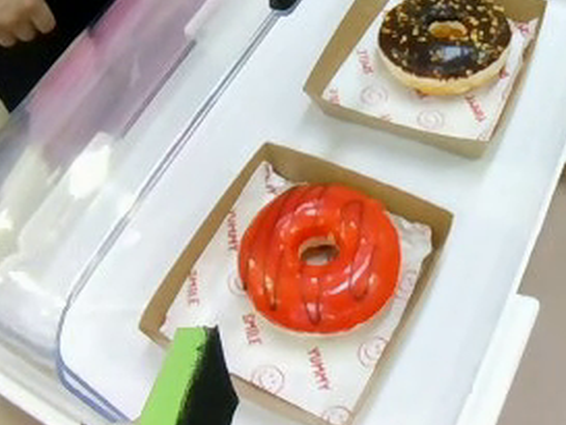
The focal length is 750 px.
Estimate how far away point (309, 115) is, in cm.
51.9
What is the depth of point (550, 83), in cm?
52.6
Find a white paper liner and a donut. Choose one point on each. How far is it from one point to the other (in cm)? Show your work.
White paper liner: at (320, 374), depth ≈ 40.3 cm
Donut: at (320, 251), depth ≈ 42.6 cm
Offset across the image ≈ 6.6 cm
Depth offset = 42.6 - 40.3 = 2.3 cm
Straight-line distance = sqrt(offset across the image^2 + depth offset^2) = sqrt(6.6^2 + 2.3^2) = 7.0 cm
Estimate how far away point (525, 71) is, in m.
0.517
